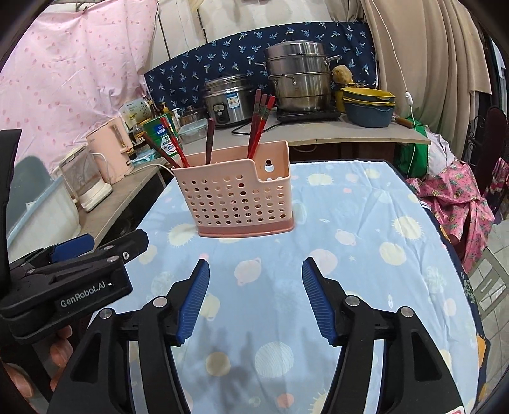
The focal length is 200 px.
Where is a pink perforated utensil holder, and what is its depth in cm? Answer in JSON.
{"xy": [237, 196], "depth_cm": 30.4}
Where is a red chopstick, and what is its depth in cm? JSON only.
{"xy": [163, 119], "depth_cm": 27.0}
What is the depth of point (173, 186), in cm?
56.1
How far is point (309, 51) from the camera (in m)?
0.555
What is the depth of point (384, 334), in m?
0.059
